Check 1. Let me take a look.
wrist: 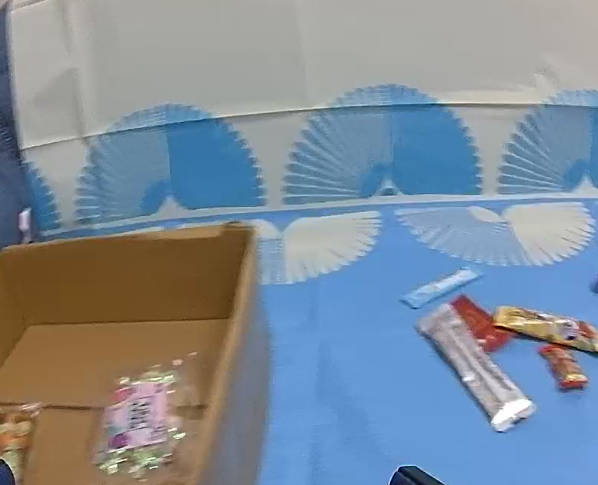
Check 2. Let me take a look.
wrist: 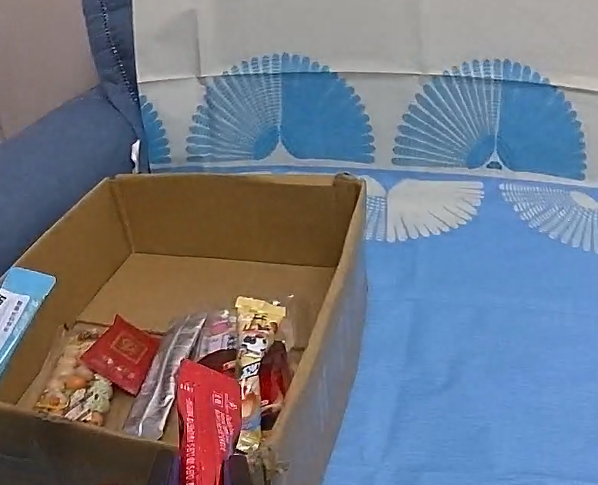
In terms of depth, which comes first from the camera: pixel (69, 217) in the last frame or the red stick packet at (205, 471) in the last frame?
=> The red stick packet at (205, 471) in the last frame.
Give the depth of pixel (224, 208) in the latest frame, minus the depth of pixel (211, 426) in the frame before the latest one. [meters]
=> 0.290 m.
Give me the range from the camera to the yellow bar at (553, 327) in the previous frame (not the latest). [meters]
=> 0.524 m.
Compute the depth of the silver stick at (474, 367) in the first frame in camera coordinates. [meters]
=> 0.500 m.
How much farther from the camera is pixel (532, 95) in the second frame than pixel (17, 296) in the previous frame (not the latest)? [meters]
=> 0.139 m.
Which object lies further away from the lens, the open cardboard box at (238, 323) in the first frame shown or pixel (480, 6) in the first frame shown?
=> Pixel (480, 6) in the first frame shown.
